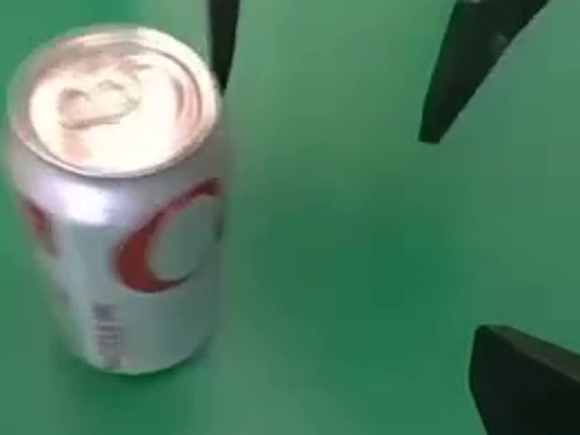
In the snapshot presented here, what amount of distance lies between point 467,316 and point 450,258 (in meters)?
0.028

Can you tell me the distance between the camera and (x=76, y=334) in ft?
0.806

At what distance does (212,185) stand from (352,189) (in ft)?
0.486

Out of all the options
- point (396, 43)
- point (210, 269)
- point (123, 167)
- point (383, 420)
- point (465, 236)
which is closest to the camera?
point (123, 167)

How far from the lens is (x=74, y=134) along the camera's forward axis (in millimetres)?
179

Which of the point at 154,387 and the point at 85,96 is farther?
the point at 154,387

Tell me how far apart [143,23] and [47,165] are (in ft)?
0.743

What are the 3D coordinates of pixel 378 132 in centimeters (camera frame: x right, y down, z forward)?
(4.0, -4.1, 35.9)

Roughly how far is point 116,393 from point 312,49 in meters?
0.210

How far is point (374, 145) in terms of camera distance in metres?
0.354

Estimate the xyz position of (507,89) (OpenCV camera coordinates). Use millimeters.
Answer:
(107, -64, 387)

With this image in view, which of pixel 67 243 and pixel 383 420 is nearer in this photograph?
pixel 67 243

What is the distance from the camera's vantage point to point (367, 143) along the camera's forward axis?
35.4cm

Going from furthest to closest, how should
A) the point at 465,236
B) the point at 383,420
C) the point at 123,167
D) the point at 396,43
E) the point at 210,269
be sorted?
the point at 396,43 > the point at 465,236 > the point at 383,420 > the point at 210,269 > the point at 123,167

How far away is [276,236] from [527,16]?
0.129 meters

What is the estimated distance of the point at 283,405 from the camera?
0.901 feet

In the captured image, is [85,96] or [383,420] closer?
[85,96]

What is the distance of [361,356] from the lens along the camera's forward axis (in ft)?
0.954

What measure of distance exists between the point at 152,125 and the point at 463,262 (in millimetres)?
181

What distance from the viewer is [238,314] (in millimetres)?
292

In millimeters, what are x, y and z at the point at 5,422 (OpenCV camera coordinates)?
(-105, 77, 252)

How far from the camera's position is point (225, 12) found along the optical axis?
0.766 feet

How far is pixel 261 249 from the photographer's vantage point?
311mm
